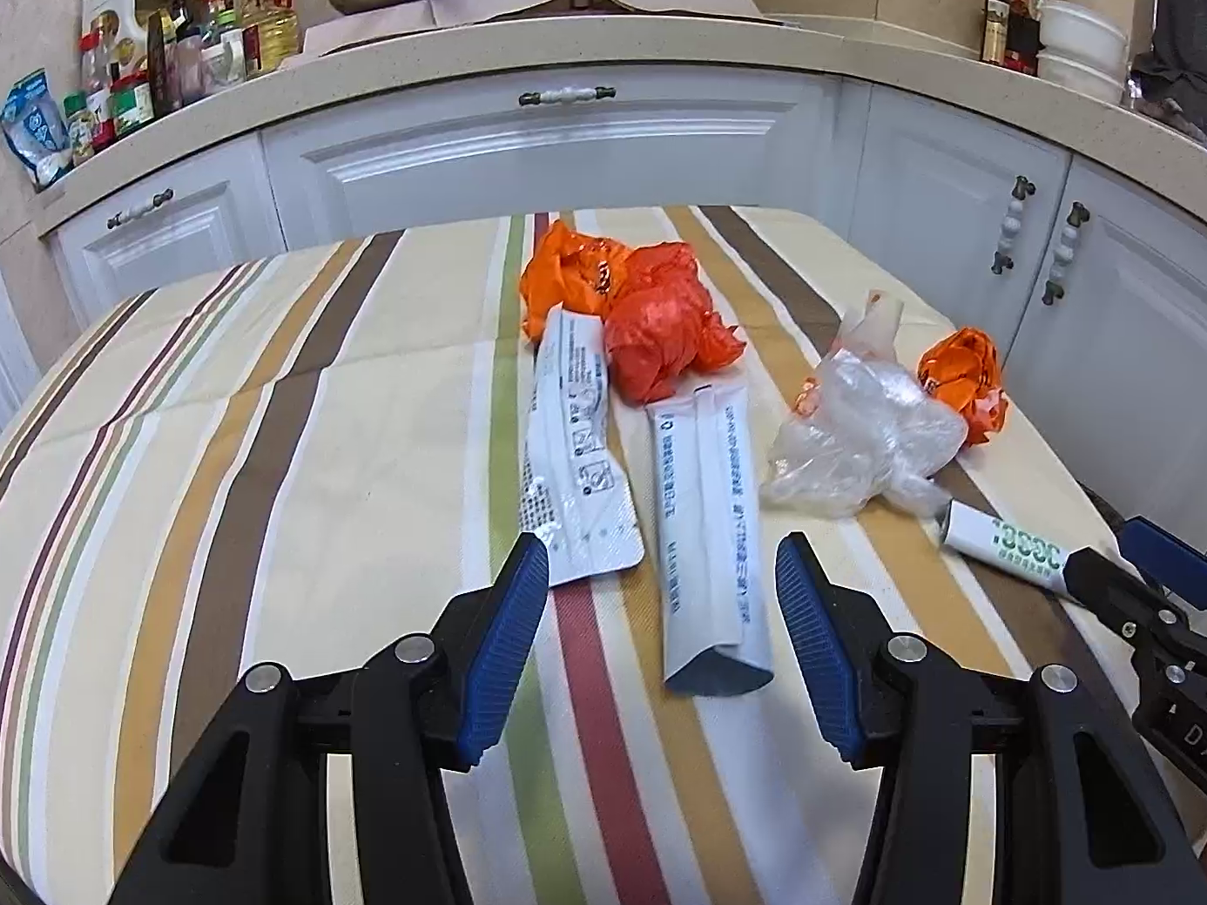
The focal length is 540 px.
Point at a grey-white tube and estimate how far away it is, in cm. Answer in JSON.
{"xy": [711, 539], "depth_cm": 14.3}
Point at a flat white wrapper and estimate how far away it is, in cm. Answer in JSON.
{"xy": [576, 461], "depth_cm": 16.9}
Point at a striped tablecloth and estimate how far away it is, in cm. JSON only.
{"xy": [227, 461], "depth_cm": 19.2}
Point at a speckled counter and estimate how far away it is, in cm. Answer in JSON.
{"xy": [750, 43], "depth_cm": 57.6}
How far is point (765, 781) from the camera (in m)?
0.114
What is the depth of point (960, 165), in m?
0.530
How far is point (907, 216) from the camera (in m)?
0.644
